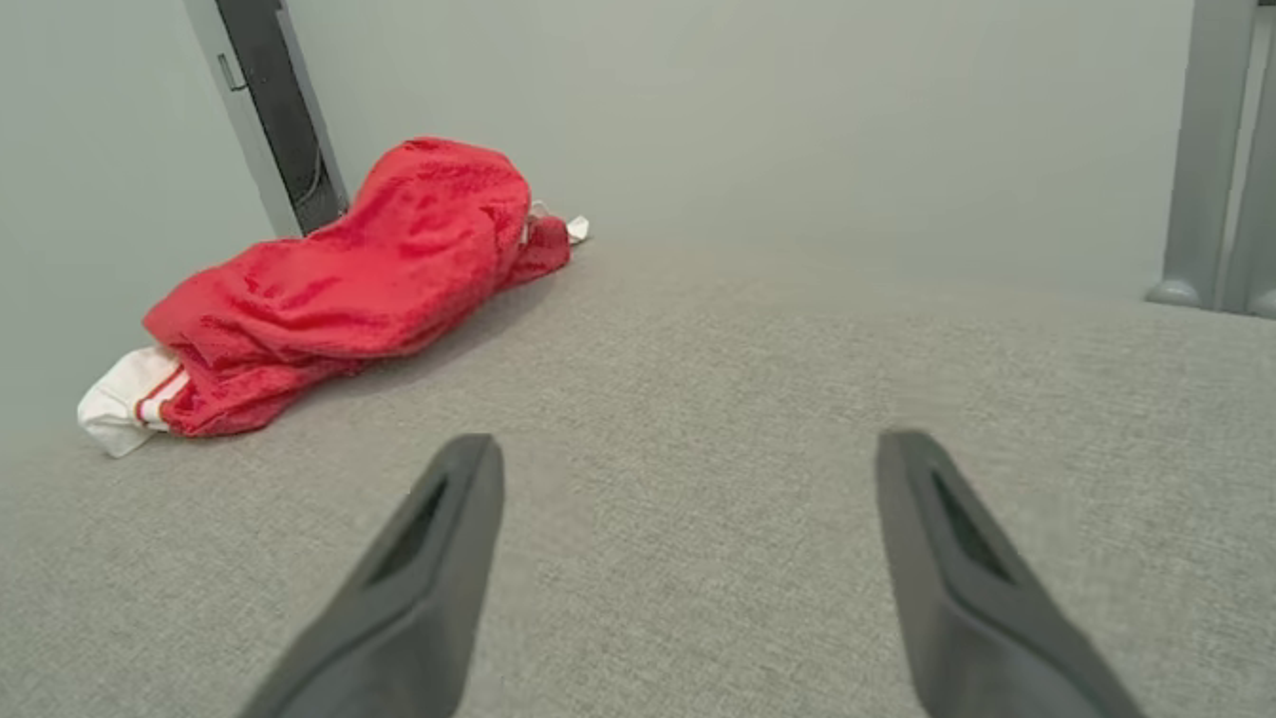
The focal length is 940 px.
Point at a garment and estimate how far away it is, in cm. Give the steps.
Position in the image: (331, 295)
Opposite edges: (89, 438), (525, 179)
Span in pixels = sqrt((525 - 89)**2 + (438 - 179)**2) = 507 px
Actual span ~ 24.6 cm
Depth = focal length * actual span / span in pixels = 940 * 24.6 / 507 = 45.6 cm
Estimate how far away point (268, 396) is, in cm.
42.3
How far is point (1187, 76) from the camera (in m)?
0.62
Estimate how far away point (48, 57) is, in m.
0.78
